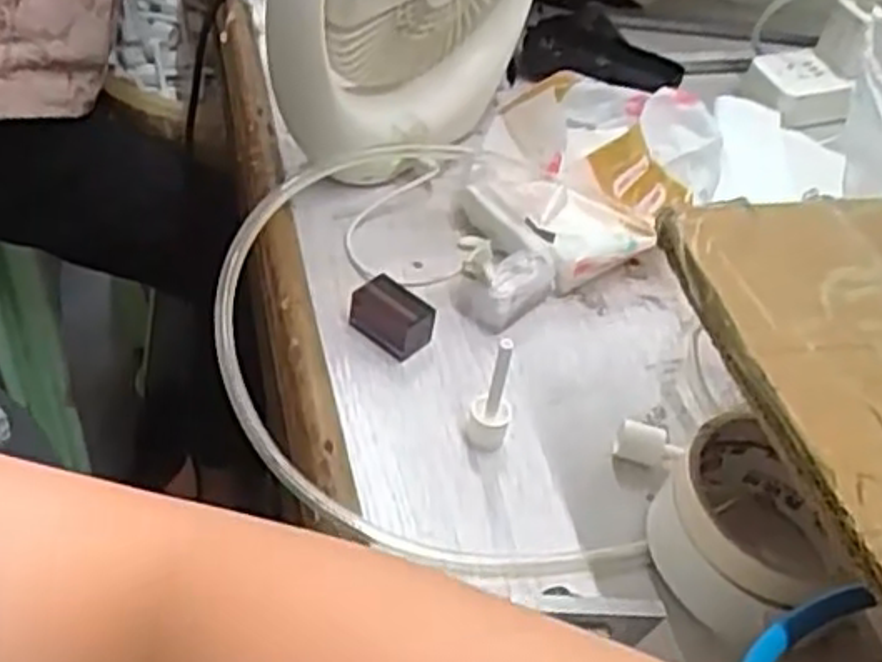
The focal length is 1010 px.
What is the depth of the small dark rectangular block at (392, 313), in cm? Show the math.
Edge pixels: (355, 289), (428, 344)
Actual span ≈ 4.7 cm
Apparent span = √((428 − 355)² + (344 − 289)²) = 91 px
Distance from the camera = focal length × actual span ÷ apparent span = 1010 × 4.7 ÷ 91 = 52.2 cm
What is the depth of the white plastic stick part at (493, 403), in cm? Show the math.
Edge pixels: (511, 339), (478, 451)
Actual span ≈ 5.3 cm
Apparent span = √((511 − 478)² + (451 − 339)²) = 117 px
Distance from the camera = focal length × actual span ÷ apparent span = 1010 × 5.3 ÷ 117 = 45.8 cm
